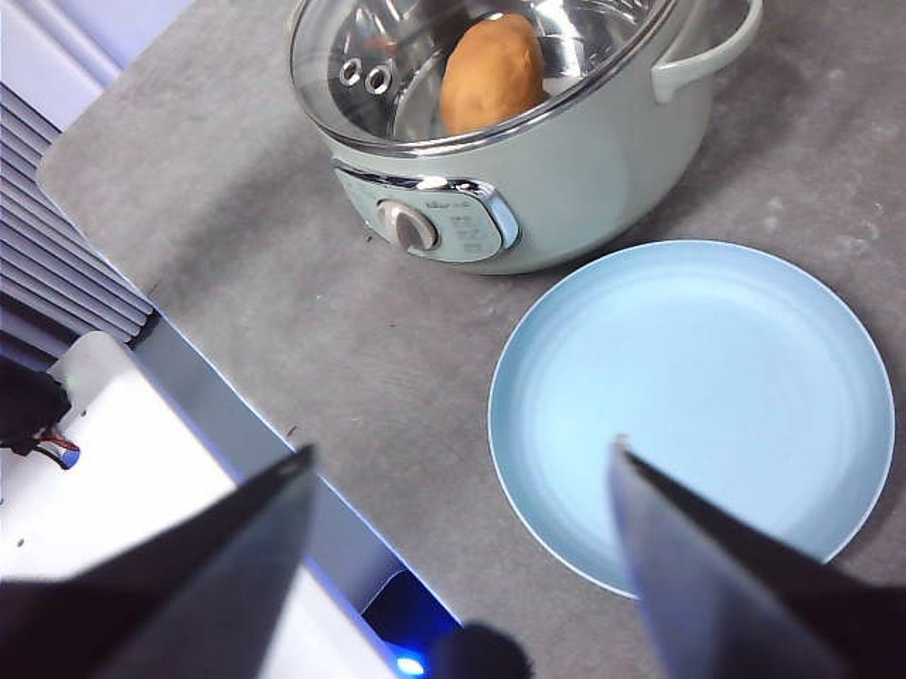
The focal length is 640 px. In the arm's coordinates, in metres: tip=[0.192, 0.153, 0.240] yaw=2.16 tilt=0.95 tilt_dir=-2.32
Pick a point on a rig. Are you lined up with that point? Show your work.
Rig: at (171, 468)
Where the gripper would land if lowered straight down: (598, 618)
Error right in the picture ~ -0.294 m
Error up in the picture ~ 0.109 m
Picture right, in the arm's axes = (cos(yaw), sin(yaw)) = (cos(2.16), sin(2.16)) = (-0.556, 0.831)
Picture up, in the arm's axes = (-sin(yaw), cos(yaw)) = (-0.831, -0.556)
Move = error right * picture right + error up * picture up = -0.294 * (-0.556, 0.831) + 0.109 * (-0.831, -0.556) = (0.073, -0.305) m
New position = tip + move = (0.192, 0.153) + (0.073, -0.305) = (0.265, -0.152) m
Length of the move = sqrt(0.073**2 + (-0.305)**2) = 0.314 m
Lined up (within 0.02 m)? 0.314 >= 0.02, so no
